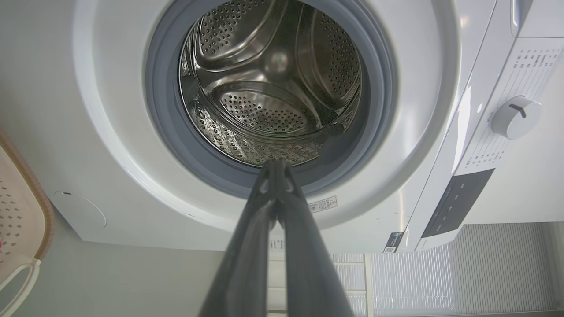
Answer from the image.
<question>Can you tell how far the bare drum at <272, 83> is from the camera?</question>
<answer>0.677 metres</answer>
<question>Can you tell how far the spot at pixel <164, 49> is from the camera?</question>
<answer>0.273 metres</answer>
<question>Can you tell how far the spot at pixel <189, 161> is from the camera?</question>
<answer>0.363 metres</answer>
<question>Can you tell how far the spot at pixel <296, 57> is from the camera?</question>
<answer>0.623 metres</answer>
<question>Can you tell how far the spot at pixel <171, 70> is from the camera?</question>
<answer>0.309 metres</answer>
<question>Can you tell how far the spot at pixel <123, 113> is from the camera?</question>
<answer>0.323 metres</answer>
